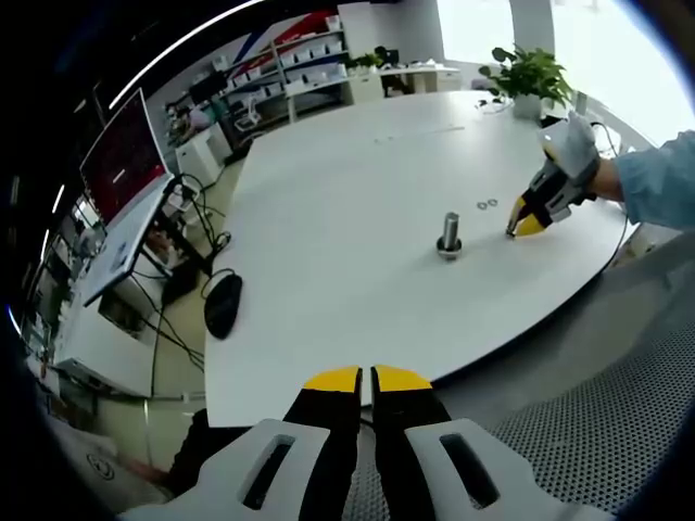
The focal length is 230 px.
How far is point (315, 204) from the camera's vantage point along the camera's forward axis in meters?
0.453

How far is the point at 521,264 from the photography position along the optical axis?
0.911 ft

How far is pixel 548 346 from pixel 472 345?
0.116m

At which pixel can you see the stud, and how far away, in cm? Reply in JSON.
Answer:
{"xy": [450, 232], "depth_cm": 27.9}

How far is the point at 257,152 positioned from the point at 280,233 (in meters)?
0.606

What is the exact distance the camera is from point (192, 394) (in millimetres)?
965

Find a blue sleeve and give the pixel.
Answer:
[662, 179]

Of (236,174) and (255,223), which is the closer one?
(255,223)

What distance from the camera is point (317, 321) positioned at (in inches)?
11.53

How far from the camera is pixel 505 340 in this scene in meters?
0.224

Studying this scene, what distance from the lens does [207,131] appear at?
8.538 ft

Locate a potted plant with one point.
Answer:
[529,74]

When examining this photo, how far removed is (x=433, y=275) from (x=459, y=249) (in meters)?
0.052

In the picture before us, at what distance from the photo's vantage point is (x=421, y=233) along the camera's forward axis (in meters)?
0.350

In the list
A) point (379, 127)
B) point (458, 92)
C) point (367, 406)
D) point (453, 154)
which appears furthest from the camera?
point (458, 92)

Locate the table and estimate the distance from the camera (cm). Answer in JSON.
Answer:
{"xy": [326, 217], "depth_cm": 41.8}

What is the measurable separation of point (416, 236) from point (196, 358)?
1512mm

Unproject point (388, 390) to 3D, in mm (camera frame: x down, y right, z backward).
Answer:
(52, 12, -85)

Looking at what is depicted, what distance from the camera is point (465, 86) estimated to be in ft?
7.471

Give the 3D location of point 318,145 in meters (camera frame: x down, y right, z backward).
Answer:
(-0.384, -0.134, -0.661)

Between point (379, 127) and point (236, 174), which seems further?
point (236, 174)
